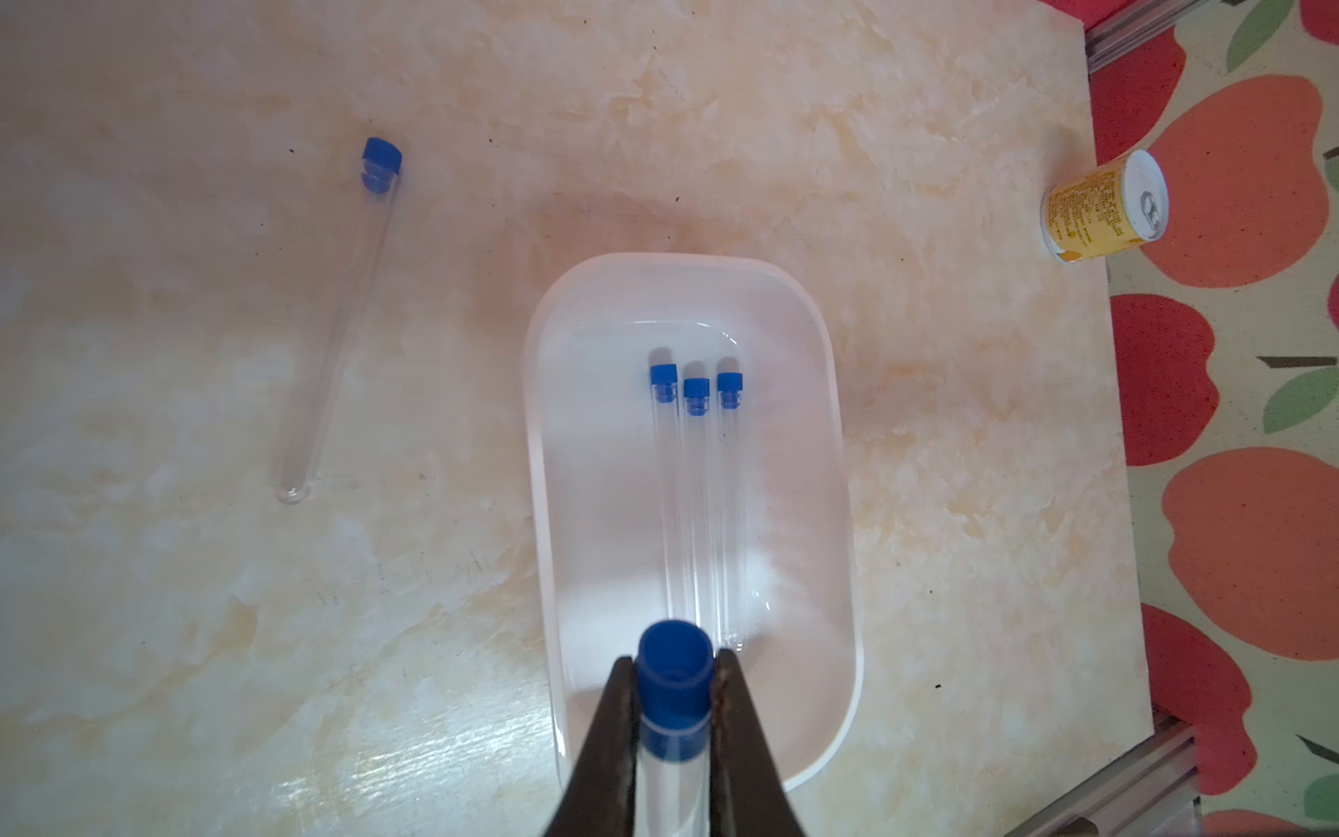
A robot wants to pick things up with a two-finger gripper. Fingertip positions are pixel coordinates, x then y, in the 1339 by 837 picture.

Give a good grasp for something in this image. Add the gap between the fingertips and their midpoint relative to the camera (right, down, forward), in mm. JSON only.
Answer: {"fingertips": [[341, 173], [428, 167]], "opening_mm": 38, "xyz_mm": [-134, -110, 229]}

